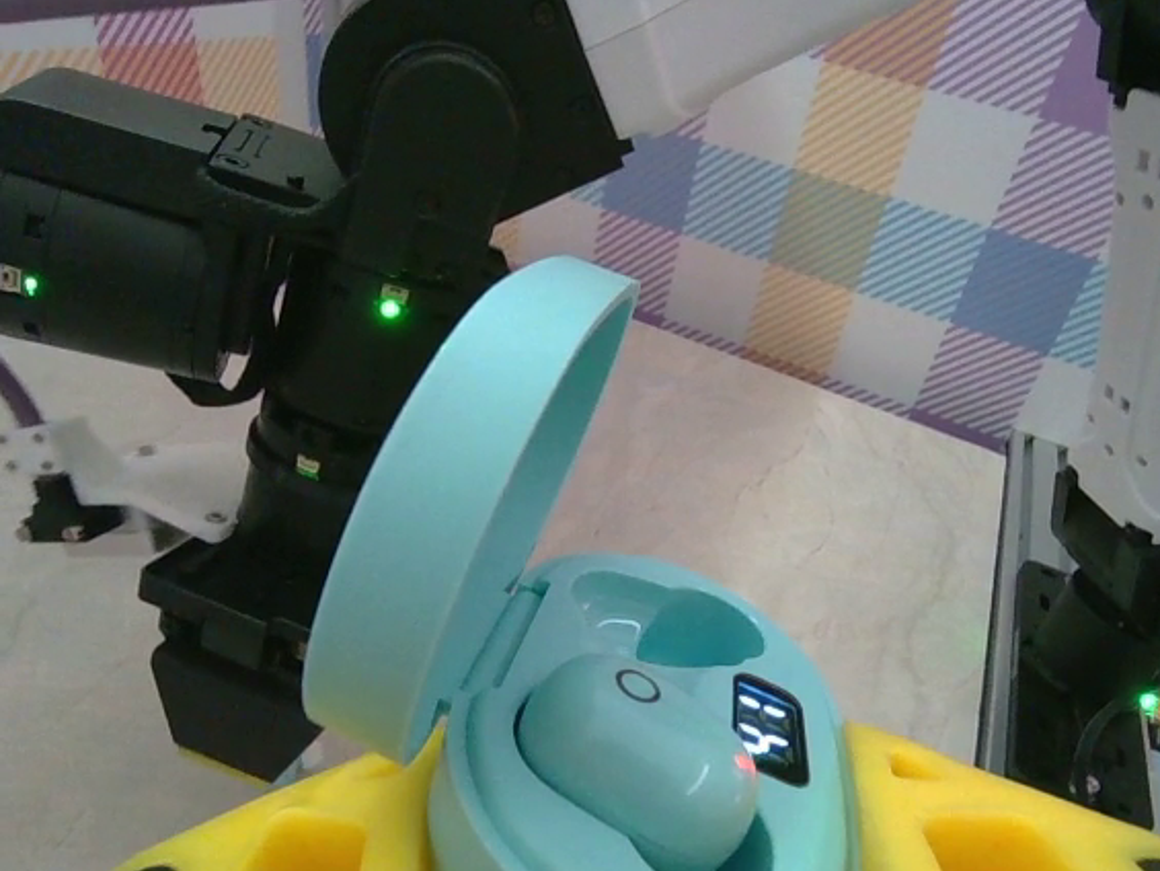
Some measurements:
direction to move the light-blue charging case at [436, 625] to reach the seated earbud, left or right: right
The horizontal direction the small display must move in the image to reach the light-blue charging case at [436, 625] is left.
